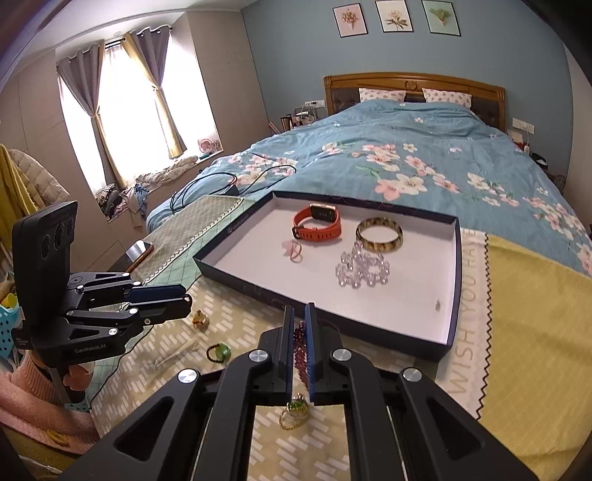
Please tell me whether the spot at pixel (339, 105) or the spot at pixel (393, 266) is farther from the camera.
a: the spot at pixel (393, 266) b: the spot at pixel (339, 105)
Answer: b: the spot at pixel (339, 105)
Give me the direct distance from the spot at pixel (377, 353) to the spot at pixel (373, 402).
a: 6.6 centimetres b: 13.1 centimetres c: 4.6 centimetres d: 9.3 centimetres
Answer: b: 13.1 centimetres
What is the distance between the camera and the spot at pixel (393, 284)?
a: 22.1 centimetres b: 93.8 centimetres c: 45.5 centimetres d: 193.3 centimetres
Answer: a: 22.1 centimetres
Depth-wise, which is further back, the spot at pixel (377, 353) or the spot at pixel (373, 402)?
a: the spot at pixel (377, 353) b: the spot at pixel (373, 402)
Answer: a: the spot at pixel (377, 353)
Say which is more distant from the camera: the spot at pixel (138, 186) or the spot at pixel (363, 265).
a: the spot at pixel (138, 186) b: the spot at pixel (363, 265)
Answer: a: the spot at pixel (138, 186)
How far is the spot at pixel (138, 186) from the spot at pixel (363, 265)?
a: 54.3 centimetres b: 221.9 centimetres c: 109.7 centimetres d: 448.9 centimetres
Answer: b: 221.9 centimetres
